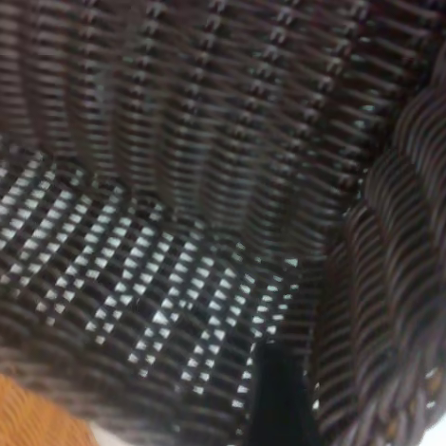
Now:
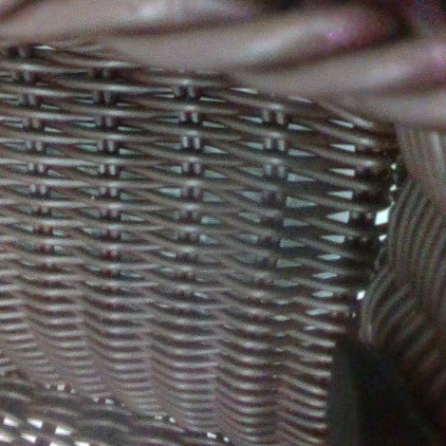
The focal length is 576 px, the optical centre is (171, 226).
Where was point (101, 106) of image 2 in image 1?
out of view
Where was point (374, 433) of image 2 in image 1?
on the gripper
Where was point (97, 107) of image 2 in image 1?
out of view
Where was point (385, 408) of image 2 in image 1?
on the gripper
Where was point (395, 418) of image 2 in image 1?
on the gripper
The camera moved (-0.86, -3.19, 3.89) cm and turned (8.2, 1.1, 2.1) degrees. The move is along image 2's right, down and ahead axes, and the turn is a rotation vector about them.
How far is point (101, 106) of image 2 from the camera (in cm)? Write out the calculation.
Same point in image 1: out of view, so can't triangulate
Depth by eye: about 15.9 cm
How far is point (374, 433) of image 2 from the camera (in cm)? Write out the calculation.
Same point in image 1: it moves with the camera, so can't triangulate
Depth by eye: about 8.7 cm
